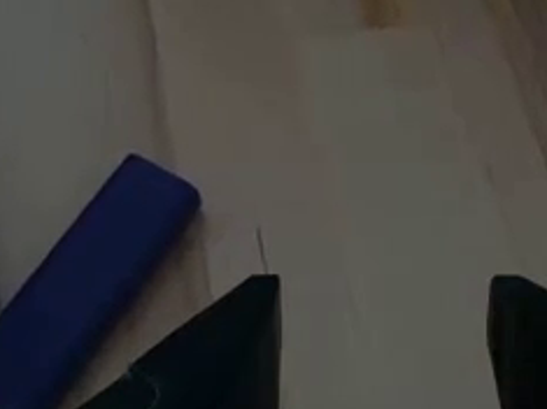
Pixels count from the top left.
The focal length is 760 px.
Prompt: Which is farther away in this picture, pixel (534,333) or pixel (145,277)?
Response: I'd go with pixel (145,277).

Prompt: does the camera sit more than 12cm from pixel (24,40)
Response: yes

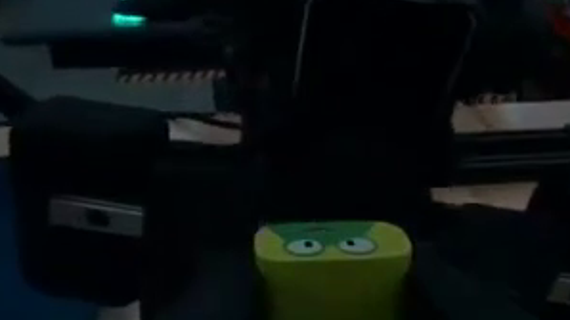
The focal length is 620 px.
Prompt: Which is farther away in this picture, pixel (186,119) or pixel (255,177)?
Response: I'd go with pixel (186,119).

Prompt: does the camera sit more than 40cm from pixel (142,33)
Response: yes

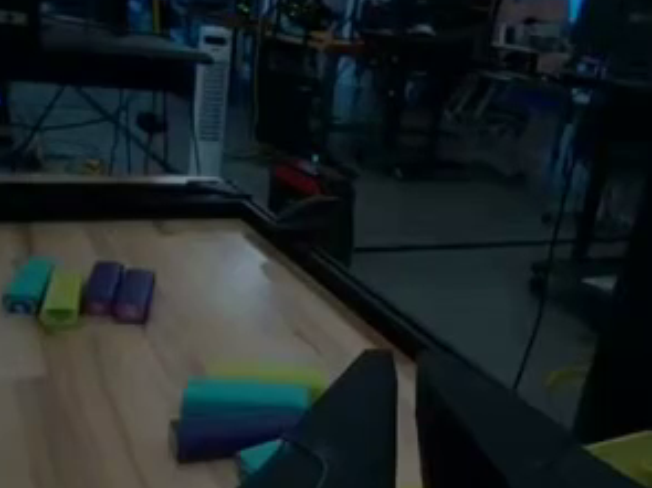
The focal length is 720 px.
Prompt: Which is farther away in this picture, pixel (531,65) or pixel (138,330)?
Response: I'd go with pixel (531,65).

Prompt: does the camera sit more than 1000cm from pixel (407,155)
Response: no

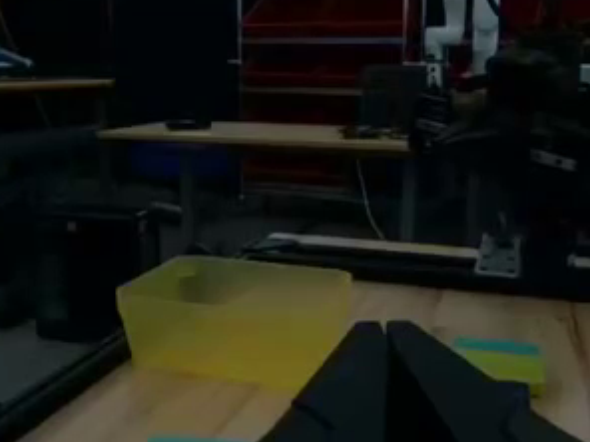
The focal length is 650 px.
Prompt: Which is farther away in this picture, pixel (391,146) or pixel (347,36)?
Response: I'd go with pixel (347,36).

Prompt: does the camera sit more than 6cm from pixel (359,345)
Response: yes

